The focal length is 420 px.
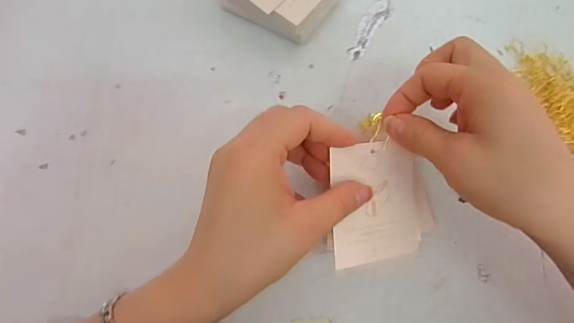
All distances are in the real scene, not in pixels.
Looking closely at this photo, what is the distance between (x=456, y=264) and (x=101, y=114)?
298 mm

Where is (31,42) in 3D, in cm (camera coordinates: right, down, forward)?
(-21.9, -10.2, 36.1)

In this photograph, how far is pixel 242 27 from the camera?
356mm

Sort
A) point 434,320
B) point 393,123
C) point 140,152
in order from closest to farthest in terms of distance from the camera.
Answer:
1. point 393,123
2. point 434,320
3. point 140,152

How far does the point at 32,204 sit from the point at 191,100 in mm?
144

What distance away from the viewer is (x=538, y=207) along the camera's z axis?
20.0cm

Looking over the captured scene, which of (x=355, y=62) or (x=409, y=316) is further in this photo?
(x=355, y=62)

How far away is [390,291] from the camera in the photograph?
29.0cm

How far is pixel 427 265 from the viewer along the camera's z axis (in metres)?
0.292

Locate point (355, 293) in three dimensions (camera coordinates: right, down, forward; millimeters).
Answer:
(48, 93, 291)

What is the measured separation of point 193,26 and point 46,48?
0.126 metres

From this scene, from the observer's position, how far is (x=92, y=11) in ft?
1.211

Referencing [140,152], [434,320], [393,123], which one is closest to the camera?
[393,123]

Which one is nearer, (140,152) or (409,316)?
(409,316)

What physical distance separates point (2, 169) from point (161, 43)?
162 mm

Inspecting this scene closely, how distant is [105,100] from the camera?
0.345 m

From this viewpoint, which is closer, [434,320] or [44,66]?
[434,320]

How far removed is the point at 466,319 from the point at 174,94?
0.913 ft

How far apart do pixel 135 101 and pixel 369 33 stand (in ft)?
0.668

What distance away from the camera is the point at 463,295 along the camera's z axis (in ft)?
0.949

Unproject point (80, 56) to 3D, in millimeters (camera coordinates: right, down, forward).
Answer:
(-175, -89, 356)

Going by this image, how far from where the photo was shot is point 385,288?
29.1cm

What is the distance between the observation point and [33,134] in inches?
13.26
